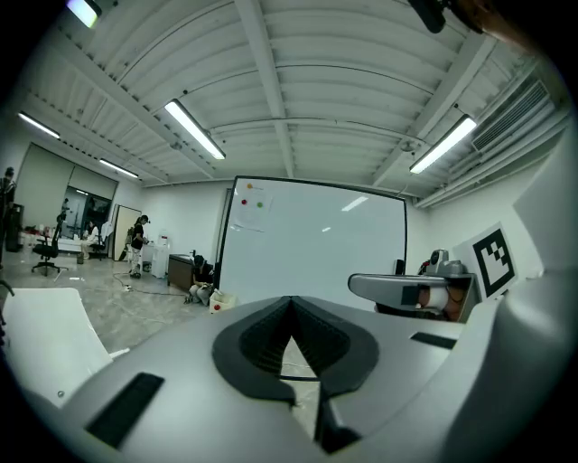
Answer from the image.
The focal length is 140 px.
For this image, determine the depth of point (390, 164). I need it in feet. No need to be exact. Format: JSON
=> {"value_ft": 6}
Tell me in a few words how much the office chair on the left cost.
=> Can't tell from the photo.
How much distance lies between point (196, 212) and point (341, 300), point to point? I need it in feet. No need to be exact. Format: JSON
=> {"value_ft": 13}
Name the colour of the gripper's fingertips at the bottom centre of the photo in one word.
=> Black
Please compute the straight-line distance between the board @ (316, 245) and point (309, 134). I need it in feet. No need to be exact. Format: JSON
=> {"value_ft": 6}
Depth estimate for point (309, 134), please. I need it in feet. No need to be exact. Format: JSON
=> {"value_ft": 6}
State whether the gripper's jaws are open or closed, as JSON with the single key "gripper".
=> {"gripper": "closed"}
